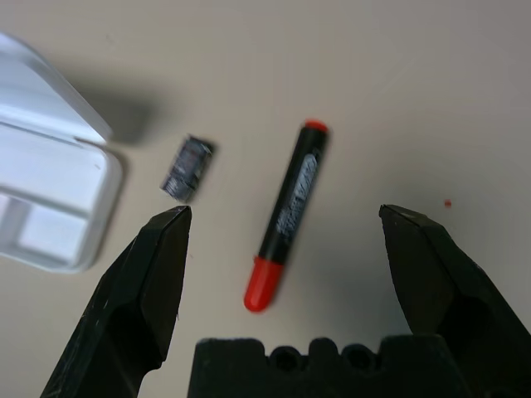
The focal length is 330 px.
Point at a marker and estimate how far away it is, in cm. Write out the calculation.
Location: (285, 216)
Edge pixels: (252, 312), (320, 121)
Size in the image = √((320 - 252)² + (312 - 121)²) = 203 px
Real size ≈ 12.7 cm
Distance from the camera = focal length × real size / size in the image = 330 × 12.7 / 203 = 20.6 cm
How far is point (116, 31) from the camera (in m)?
0.252
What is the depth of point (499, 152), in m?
0.201
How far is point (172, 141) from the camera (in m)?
0.232
